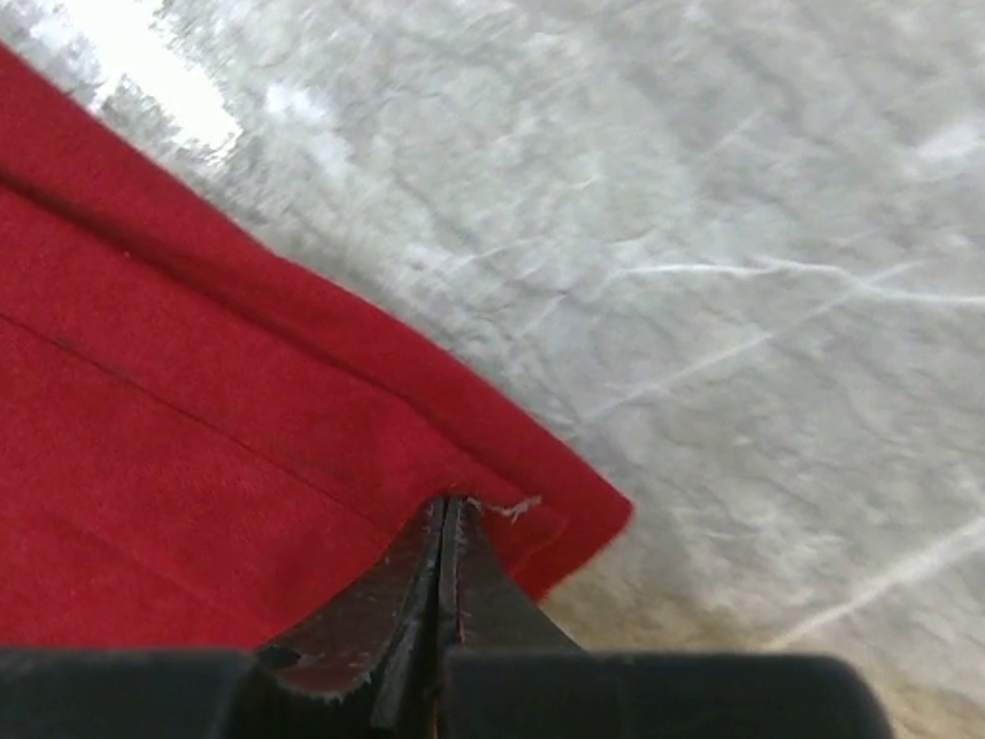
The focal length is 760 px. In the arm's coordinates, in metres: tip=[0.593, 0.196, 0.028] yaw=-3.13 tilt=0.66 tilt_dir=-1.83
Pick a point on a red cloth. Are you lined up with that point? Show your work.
Red cloth: at (126, 432)
Spot straight below the gripper: (439, 502)
Offset right in the image ≈ -0.060 m
Offset up in the image ≈ 0.019 m
Image right, in the arm's axes = (cos(yaw), sin(yaw)) = (cos(-3.13), sin(-3.13)) = (-1.000, -0.012)
Image up, in the arm's axes = (-sin(yaw), cos(yaw)) = (0.012, -1.000)
Move = offset right × image right + offset up × image up = -0.060 × (-1.000, -0.012) + 0.019 × (0.012, -1.000) = (0.060, -0.018) m
New position = tip + move = (0.593, 0.196) + (0.060, -0.018) = (0.653, 0.178) m
Distance to move = √(0.060² + (-0.018)²) = 0.063 m
Lined up (within 0.02 m)? 0.063 ≥ 0.02, so no
